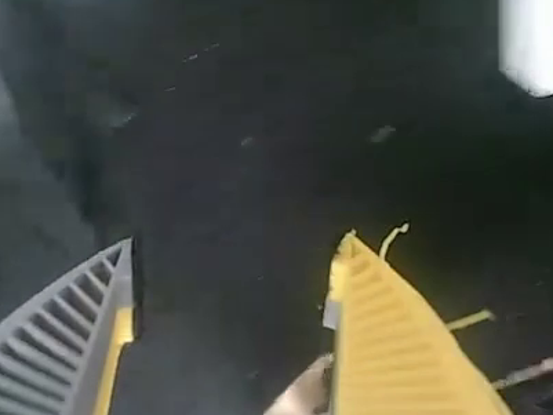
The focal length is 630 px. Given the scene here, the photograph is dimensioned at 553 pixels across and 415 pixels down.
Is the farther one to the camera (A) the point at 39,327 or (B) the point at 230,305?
(B) the point at 230,305

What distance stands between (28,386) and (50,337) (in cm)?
1.1

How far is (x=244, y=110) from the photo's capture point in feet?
0.593

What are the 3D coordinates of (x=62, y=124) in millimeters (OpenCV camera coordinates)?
(-62, -24, 175)

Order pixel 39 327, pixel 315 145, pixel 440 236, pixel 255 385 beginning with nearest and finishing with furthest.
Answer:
pixel 39 327
pixel 315 145
pixel 440 236
pixel 255 385

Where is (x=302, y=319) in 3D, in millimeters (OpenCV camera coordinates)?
(9, 39, 223)

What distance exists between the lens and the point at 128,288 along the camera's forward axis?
0.115 meters

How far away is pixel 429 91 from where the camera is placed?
18.6 centimetres

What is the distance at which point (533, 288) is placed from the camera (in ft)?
0.753

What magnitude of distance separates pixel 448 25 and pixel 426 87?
0.059 ft

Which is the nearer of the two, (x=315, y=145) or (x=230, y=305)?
(x=315, y=145)

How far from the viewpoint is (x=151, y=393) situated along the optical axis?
23.4cm

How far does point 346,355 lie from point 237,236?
0.105m

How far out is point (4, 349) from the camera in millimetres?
93

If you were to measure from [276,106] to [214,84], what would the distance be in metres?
0.019

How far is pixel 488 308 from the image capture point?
0.232 metres

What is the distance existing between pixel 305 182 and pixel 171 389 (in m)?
0.097

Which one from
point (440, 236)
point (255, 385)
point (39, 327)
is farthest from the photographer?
point (255, 385)

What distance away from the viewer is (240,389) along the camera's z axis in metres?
0.238

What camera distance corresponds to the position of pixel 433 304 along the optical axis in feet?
0.749

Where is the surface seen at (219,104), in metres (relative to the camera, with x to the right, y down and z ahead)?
(-0.016, -0.030, 0.179)

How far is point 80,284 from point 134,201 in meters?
0.081

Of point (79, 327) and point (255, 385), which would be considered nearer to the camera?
point (79, 327)
